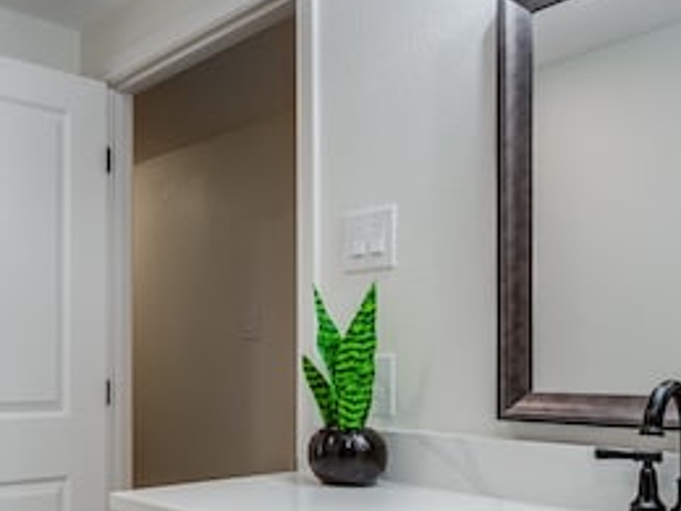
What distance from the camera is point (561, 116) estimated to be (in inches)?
58.9

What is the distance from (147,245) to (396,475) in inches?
122

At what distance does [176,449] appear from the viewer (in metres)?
4.00

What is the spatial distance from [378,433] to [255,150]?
2444mm

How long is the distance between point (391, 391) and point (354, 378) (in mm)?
150

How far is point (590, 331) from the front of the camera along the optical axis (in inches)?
55.8

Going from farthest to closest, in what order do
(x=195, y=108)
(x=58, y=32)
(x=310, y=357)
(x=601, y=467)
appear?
(x=195, y=108) → (x=58, y=32) → (x=310, y=357) → (x=601, y=467)

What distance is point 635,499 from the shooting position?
4.15ft

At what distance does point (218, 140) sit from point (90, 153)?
1.69 metres

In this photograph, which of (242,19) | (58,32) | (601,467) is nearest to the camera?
(601,467)

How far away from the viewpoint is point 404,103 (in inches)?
66.7

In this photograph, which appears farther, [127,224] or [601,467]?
[127,224]

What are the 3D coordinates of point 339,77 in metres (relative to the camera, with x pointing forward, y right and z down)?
(1.81, -0.02, -0.38)

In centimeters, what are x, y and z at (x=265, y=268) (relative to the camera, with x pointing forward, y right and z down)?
(367, -37, 7)

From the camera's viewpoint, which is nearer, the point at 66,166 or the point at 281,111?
the point at 66,166

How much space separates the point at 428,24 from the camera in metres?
1.67

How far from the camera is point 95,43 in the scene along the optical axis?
251 centimetres

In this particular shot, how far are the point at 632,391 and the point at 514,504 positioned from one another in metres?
0.26

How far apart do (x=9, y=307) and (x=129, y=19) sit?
0.96 meters

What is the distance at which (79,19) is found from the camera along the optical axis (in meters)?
2.51

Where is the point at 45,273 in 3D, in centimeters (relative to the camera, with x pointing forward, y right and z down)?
(215, -86, 5)

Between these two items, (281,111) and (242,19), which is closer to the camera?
(242,19)

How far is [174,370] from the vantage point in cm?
409
